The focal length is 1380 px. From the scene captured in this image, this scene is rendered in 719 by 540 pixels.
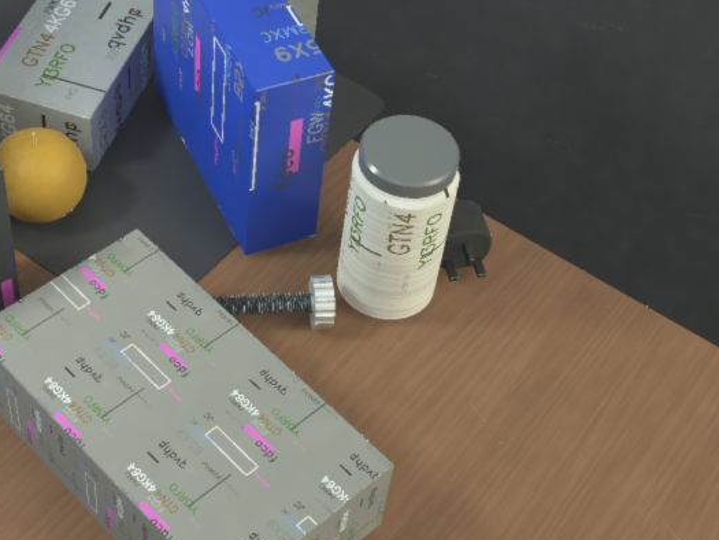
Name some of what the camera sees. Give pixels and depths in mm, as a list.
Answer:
- jar [397, 215]: 912 mm
- box [240, 78]: 919 mm
- bolt [289, 303]: 975 mm

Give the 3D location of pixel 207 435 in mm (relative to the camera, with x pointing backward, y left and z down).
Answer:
(-836, 92, 100)

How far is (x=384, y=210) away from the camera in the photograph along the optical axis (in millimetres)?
912

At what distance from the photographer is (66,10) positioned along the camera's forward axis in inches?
43.15

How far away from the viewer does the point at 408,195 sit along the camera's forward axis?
0.900m

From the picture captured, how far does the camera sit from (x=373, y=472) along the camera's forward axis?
832 millimetres

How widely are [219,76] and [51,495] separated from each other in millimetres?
308

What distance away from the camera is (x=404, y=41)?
60.65 inches

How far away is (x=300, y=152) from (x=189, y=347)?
17.2cm

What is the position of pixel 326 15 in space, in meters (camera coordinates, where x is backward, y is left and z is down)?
(-1.589, 0.038, -0.294)

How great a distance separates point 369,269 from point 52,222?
0.817 feet

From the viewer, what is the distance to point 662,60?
4.429 ft

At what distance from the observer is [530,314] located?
1.021 metres

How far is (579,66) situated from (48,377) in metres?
0.755

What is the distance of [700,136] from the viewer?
4.525ft
